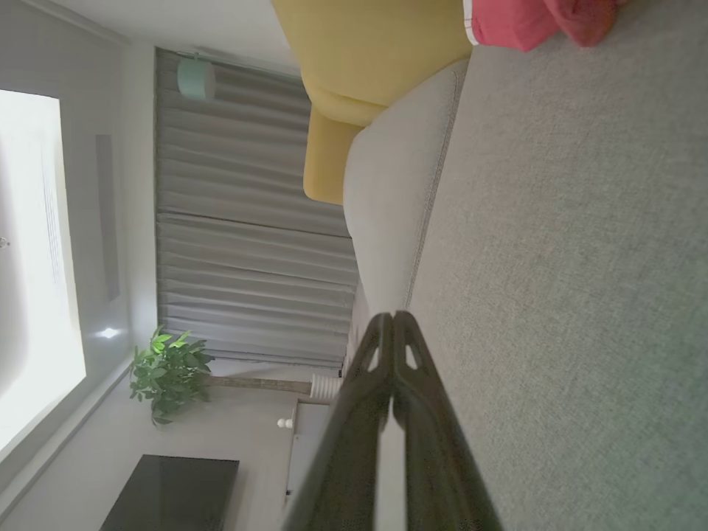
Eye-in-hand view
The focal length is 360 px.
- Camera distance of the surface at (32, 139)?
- Around 2.46 m.
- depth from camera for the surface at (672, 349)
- Around 0.11 m.
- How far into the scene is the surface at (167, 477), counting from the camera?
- Around 2.59 m.
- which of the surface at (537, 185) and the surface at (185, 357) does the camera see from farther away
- The surface at (185, 357).
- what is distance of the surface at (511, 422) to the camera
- Around 0.18 m.
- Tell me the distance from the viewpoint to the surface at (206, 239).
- Around 3.79 m.
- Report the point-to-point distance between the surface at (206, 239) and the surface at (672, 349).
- Around 4.01 m.
